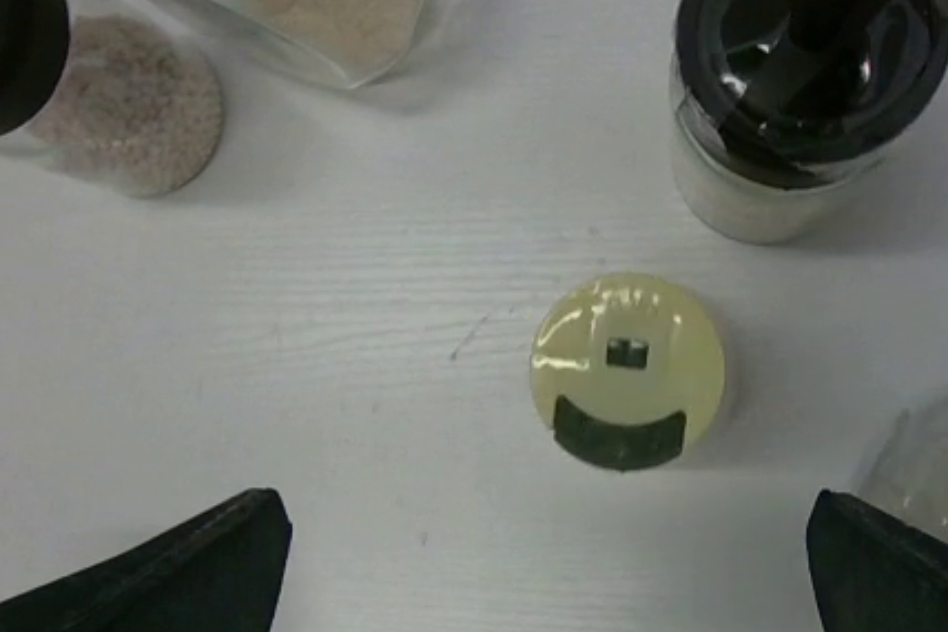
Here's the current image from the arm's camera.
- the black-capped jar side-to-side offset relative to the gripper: 0.059 meters right.
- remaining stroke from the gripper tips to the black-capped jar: 0.099 meters.
